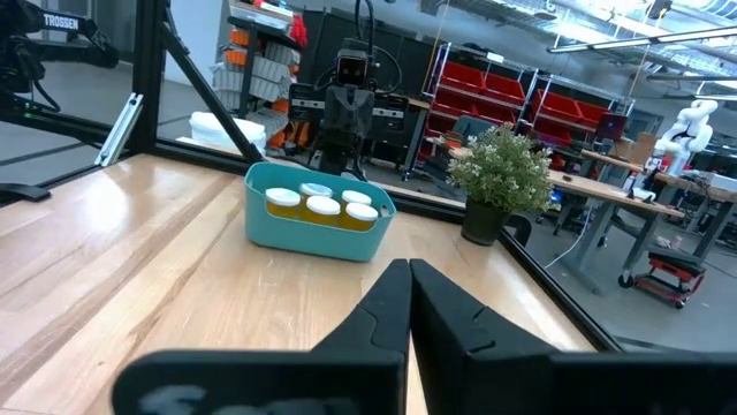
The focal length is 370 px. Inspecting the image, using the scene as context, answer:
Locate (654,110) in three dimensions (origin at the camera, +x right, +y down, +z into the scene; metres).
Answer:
(3.629, -1.262, 4.729)

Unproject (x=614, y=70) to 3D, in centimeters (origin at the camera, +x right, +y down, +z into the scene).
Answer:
(312.2, -176.7, 474.5)

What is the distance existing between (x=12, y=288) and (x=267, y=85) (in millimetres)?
2541

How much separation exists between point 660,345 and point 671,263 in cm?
109.9

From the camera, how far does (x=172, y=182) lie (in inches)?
23.81

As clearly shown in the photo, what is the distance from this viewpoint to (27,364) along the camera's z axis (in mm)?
252

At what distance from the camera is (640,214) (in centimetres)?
289.0

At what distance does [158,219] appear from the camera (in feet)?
1.58

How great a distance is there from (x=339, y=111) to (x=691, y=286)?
3.67 meters

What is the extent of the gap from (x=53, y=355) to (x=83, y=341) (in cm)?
1.9

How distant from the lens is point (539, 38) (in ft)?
15.31

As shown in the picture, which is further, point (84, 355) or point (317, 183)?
point (317, 183)

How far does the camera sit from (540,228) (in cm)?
383.8

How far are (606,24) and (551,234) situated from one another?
8.995ft

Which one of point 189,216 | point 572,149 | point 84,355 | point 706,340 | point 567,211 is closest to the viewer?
point 84,355

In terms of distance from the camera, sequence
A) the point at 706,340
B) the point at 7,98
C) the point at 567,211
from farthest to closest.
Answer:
the point at 567,211 > the point at 706,340 > the point at 7,98

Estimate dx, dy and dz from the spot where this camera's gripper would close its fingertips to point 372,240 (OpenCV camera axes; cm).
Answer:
(-0.8, 2.3, 38.5)

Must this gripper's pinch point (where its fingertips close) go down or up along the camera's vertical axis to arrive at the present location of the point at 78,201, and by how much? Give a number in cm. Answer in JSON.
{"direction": "up", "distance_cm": 2.8}

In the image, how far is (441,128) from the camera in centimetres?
422.3

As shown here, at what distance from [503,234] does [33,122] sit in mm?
904

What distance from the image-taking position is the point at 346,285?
452mm

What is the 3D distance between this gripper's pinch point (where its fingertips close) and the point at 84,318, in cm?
31.7

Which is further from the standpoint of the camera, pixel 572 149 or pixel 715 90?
pixel 715 90

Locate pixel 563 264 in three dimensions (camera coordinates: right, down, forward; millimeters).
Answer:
(1616, 466, 3115)

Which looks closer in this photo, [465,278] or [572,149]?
[465,278]

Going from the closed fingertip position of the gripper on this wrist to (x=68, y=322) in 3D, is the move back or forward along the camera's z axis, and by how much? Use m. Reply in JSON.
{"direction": "forward", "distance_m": 0.185}

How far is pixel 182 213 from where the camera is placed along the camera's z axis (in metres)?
0.52
